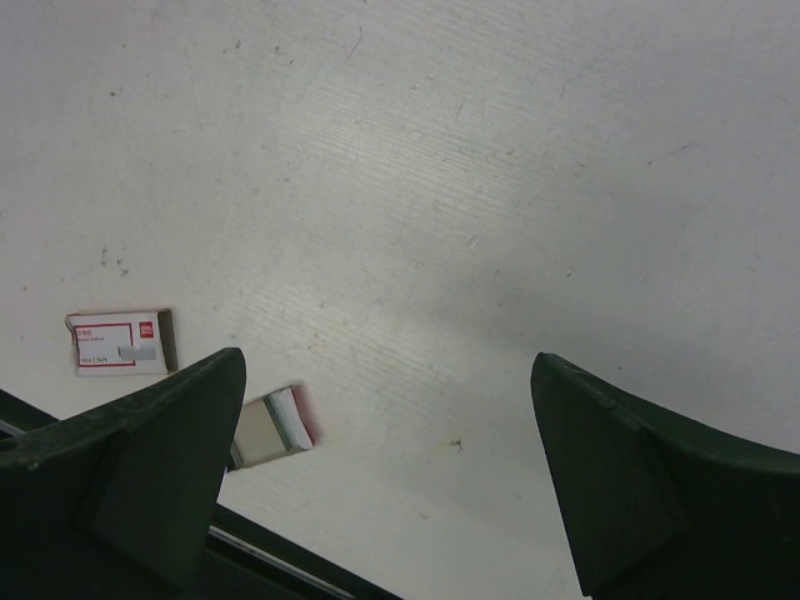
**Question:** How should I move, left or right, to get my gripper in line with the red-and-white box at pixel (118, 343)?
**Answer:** left

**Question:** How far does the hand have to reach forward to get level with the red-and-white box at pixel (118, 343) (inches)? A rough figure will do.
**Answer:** 4 inches

